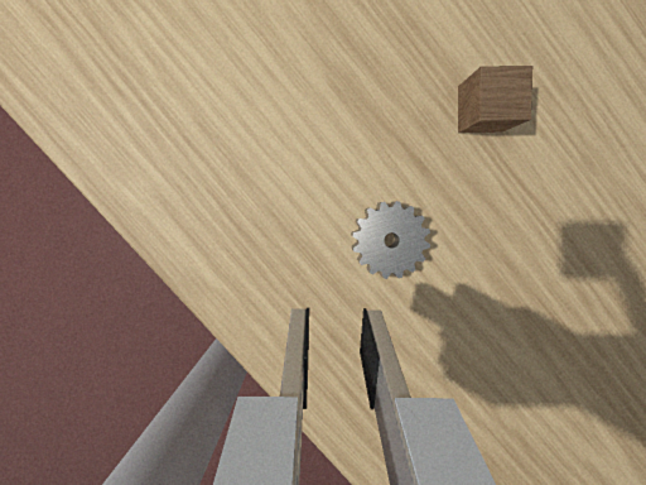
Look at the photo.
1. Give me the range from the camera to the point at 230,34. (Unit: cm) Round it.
Roughly 24 centimeters
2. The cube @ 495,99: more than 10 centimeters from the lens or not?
Yes
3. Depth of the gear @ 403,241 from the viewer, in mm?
Roughly 240 millimeters
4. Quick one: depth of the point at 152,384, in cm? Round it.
Roughly 115 centimeters
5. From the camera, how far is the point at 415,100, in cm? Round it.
Roughly 25 centimeters
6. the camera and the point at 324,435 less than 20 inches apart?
Yes
